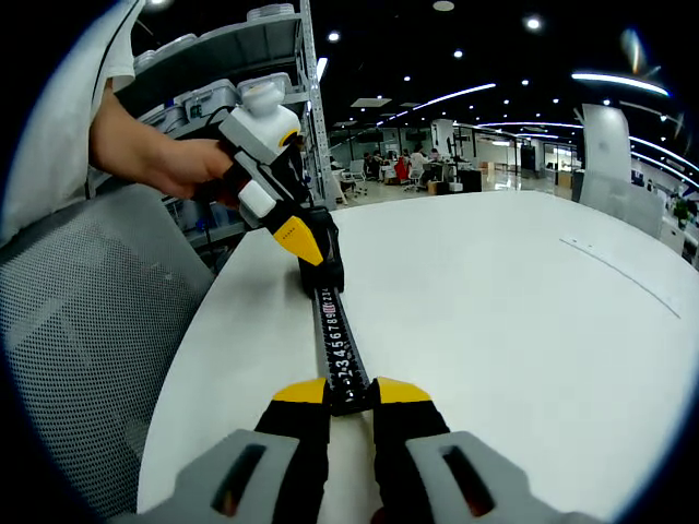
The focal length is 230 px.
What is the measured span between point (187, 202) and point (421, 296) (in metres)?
1.42

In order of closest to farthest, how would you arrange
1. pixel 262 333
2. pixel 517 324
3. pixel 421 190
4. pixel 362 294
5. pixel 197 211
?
pixel 517 324 → pixel 262 333 → pixel 362 294 → pixel 197 211 → pixel 421 190

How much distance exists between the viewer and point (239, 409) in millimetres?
121

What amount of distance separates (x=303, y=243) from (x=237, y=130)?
0.14 metres

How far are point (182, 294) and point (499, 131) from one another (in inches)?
293.64

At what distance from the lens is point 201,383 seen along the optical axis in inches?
5.51

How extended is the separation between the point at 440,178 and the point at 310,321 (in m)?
4.61

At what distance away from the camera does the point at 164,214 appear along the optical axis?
0.840 feet

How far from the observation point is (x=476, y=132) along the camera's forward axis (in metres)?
4.82

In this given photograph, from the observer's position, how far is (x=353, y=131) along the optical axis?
5.33 m

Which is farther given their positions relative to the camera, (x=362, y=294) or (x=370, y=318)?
(x=362, y=294)

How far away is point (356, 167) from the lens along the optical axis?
502.1cm

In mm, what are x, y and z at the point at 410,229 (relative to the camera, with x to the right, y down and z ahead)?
(100, -72, 397)

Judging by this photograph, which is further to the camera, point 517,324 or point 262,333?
point 262,333

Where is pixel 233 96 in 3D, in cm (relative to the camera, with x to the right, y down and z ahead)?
(-68.4, -98.9, 89.7)

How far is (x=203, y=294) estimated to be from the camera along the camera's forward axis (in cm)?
29.5

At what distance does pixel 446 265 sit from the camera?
264mm
